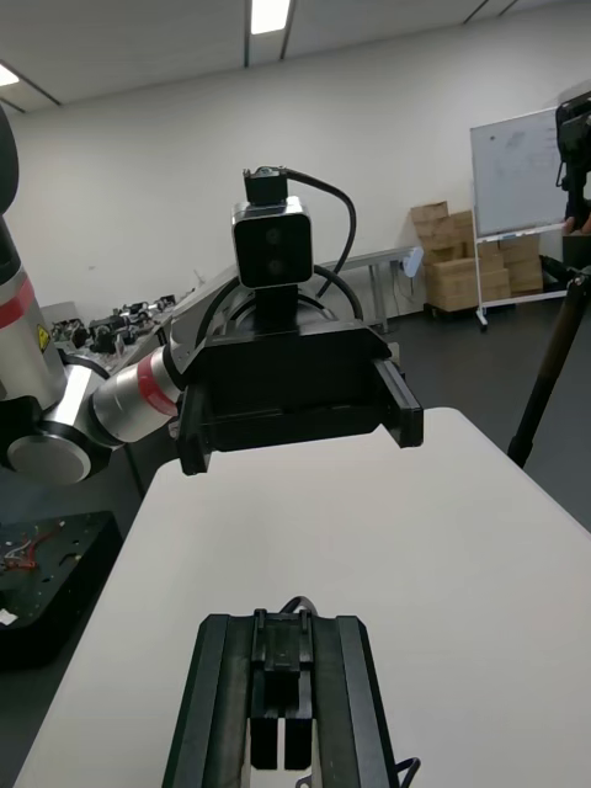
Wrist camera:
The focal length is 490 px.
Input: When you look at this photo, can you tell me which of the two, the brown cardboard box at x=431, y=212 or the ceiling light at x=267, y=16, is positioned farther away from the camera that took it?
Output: brown cardboard box
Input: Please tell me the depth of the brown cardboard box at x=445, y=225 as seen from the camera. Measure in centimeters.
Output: 436.5
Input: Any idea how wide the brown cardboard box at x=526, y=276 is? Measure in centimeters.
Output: 30.2
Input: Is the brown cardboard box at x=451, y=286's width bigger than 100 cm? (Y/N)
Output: N
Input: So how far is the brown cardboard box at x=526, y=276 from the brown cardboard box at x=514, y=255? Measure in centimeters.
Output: 23.1
